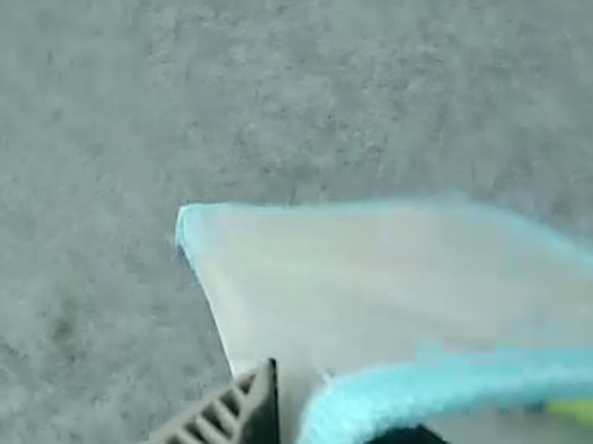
> How far do you reckon pixel (x=42, y=322) is from pixel (x=582, y=116), in mm? Just the number.
253
> How far is pixel (x=37, y=426) from where the picture was taken, in mm? Just the number.
276
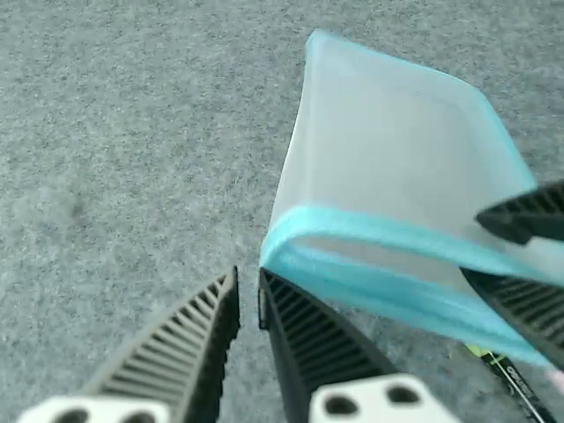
> How far do you reckon pixel (x=131, y=21) is from pixel (x=287, y=15), in mm? Just the number.
131
> How far is pixel (x=88, y=48) from where the picture was taken, in mm? Just the number.
325
